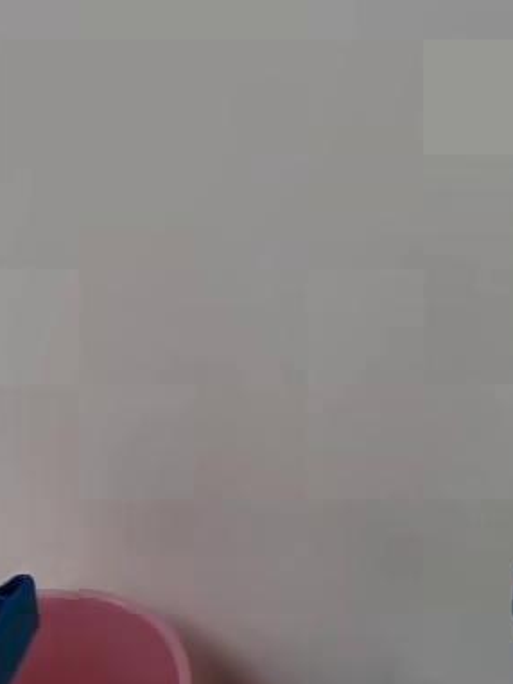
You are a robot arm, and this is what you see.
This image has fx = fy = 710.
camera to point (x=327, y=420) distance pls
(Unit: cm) 21.3
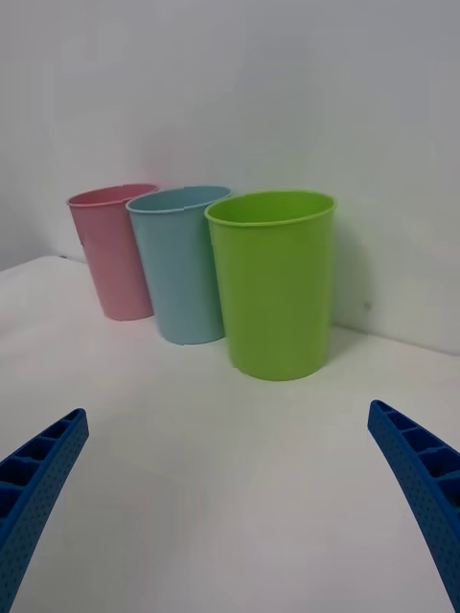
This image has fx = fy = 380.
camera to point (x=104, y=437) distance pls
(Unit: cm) 45.5
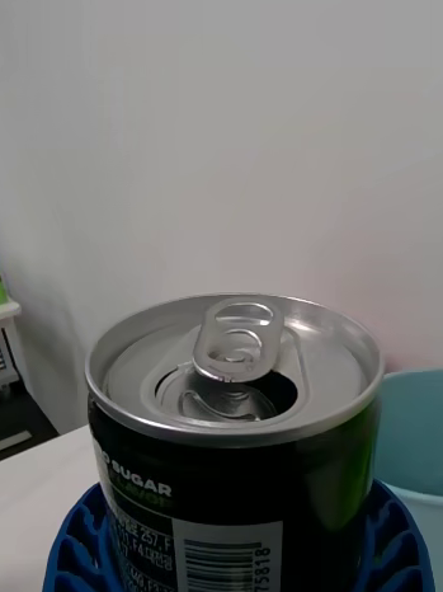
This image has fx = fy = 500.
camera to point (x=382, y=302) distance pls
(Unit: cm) 46.4
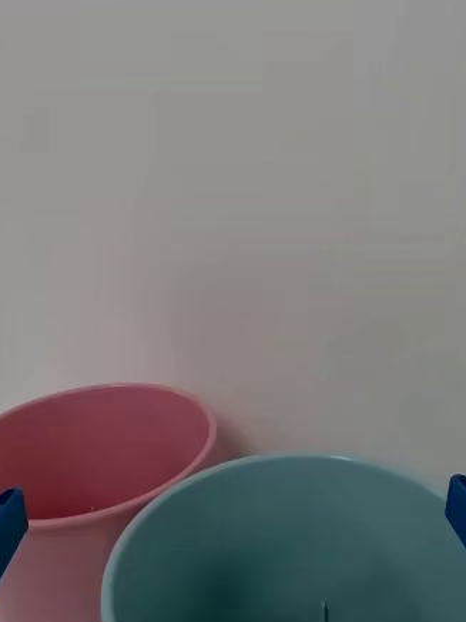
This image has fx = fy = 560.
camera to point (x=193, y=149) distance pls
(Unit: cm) 34.4
